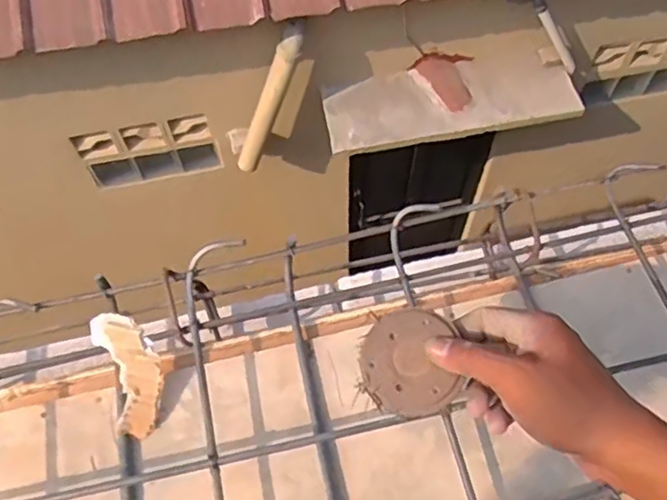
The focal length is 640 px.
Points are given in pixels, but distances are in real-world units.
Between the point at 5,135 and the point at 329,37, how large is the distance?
1302 millimetres

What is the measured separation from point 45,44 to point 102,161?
27.20 inches

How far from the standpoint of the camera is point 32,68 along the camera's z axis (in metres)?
2.019

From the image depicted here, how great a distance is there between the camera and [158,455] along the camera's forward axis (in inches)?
21.45

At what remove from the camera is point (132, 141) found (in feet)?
8.476

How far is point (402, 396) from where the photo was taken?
16.15 inches

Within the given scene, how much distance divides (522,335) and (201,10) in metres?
1.877

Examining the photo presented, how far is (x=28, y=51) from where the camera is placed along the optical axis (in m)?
1.973

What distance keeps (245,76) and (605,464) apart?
217.3 cm

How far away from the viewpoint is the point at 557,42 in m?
2.424

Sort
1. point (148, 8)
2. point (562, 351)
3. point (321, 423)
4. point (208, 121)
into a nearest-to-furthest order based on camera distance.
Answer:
point (562, 351) < point (321, 423) < point (148, 8) < point (208, 121)

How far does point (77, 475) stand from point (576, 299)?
18.41 inches

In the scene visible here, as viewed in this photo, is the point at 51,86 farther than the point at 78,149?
No

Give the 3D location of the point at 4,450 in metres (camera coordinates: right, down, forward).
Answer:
(-0.279, 0.170, 0.554)

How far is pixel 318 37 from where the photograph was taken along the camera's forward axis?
2.146 metres

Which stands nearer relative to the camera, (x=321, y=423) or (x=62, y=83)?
(x=321, y=423)

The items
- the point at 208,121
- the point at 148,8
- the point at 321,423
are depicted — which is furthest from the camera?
the point at 208,121

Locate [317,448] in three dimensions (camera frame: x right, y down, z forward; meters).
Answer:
(-0.013, 0.168, 0.542)

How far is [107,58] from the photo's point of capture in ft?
6.809

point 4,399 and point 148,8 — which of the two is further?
point 148,8

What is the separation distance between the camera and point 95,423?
22.26 inches

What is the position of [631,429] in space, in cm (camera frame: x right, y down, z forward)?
(15.8, 9.5, 33.6)

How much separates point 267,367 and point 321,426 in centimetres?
7.4
